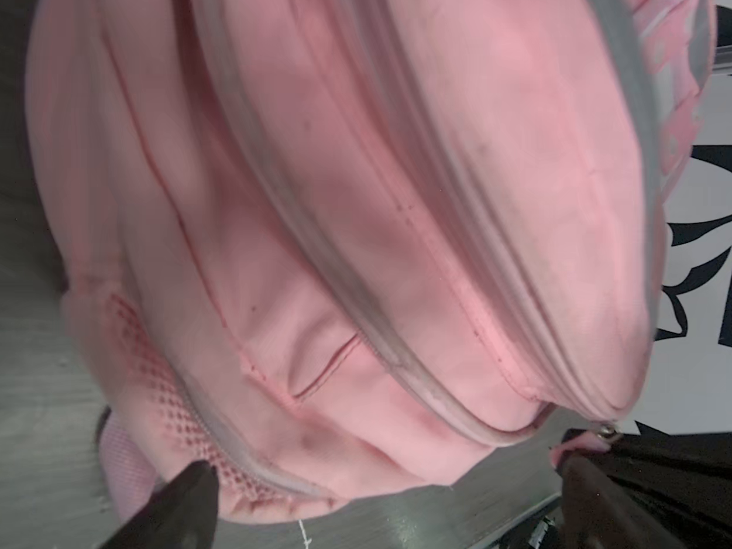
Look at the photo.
(1) How far left or right should I steer the arm to line up with the bag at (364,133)? Use a full sentence.
Solution: The TCP must translate sideways to align with the bag, by 0.3 centimeters to the left.
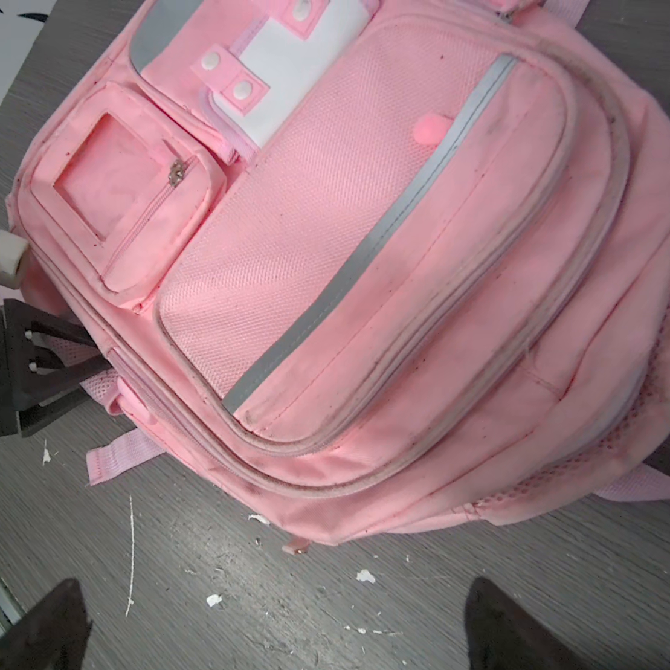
(2) How far left or right should I steer the arm to line up with the pink student bag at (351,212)? Use a full sentence.
Solution: The TCP must translate sideways to align with the pink student bag, by 3.7 centimeters to the right.
